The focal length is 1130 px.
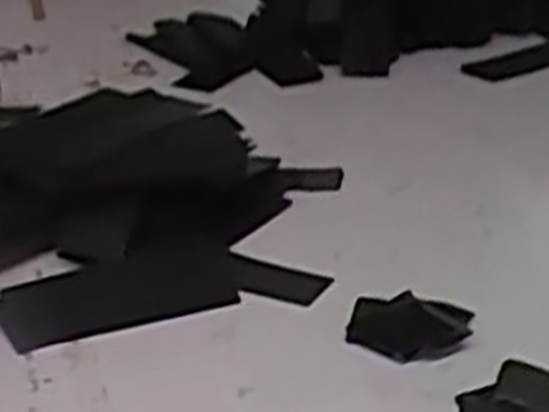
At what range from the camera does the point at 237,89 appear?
50.53 inches

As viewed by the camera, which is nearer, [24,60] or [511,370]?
[511,370]

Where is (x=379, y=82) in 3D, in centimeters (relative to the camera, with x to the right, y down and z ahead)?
(11.4, -13.5, 123.3)

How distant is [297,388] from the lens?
693mm

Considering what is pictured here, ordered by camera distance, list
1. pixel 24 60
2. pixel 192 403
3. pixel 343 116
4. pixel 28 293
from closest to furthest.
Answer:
pixel 192 403
pixel 28 293
pixel 343 116
pixel 24 60

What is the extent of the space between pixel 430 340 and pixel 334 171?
0.981 ft

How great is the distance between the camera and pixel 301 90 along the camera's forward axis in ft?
4.116

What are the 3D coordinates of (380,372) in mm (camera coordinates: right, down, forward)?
(66, 104, 703)

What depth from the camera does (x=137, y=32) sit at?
144.7 centimetres

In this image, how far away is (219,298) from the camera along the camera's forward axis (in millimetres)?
806

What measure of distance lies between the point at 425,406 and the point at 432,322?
0.094m

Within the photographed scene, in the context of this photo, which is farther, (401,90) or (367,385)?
(401,90)

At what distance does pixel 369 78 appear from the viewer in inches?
49.05

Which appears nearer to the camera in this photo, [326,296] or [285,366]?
[285,366]

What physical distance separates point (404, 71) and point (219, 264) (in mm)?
500

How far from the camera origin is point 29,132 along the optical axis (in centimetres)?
104.9

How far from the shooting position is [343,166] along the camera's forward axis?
1.009 metres

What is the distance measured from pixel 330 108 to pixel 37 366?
53.6cm

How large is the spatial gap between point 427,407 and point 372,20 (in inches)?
27.92

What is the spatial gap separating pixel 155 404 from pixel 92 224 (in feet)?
0.739

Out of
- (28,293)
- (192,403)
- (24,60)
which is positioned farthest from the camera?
(24,60)

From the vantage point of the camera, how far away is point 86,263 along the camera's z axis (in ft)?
2.748

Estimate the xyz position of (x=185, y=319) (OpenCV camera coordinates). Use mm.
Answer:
(-60, 77, 779)
